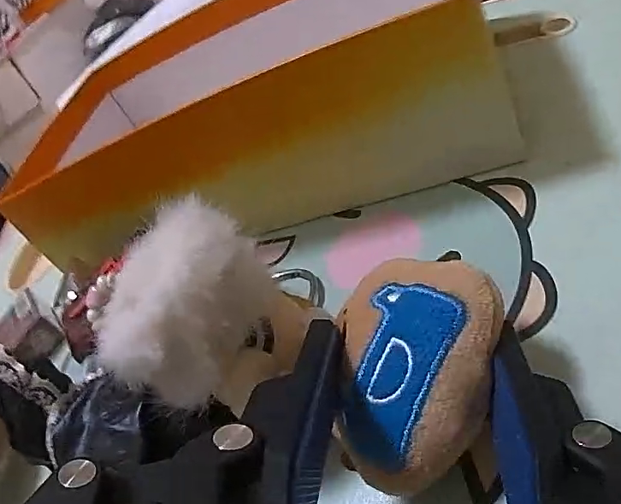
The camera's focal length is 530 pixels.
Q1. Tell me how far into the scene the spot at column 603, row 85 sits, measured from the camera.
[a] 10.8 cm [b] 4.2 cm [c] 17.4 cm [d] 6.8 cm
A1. c

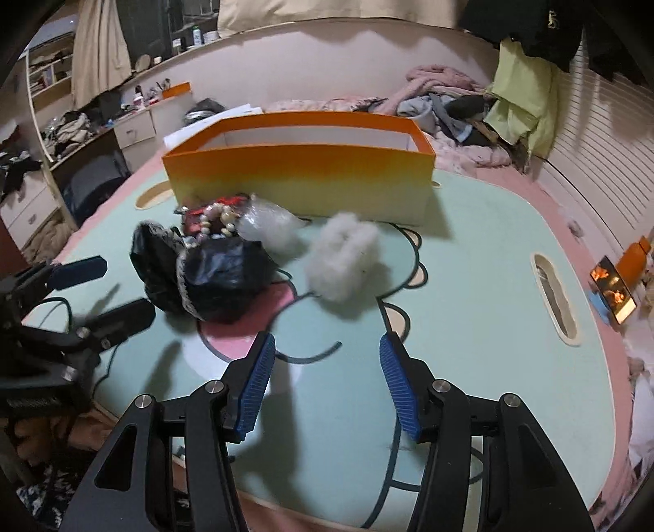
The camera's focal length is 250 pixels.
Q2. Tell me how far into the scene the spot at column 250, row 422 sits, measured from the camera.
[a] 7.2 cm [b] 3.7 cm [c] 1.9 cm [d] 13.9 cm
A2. a

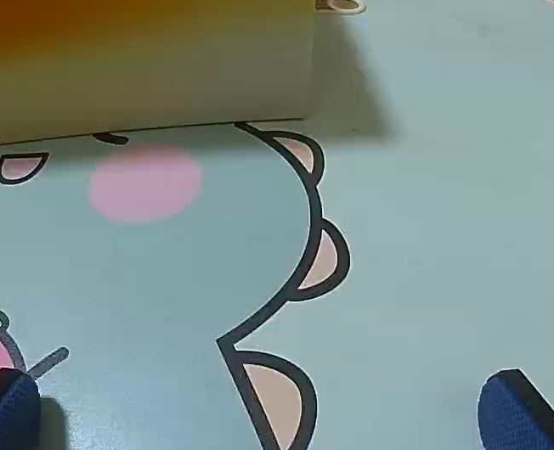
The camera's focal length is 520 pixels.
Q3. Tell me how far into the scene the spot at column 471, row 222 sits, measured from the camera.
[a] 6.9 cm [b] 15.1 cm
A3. b

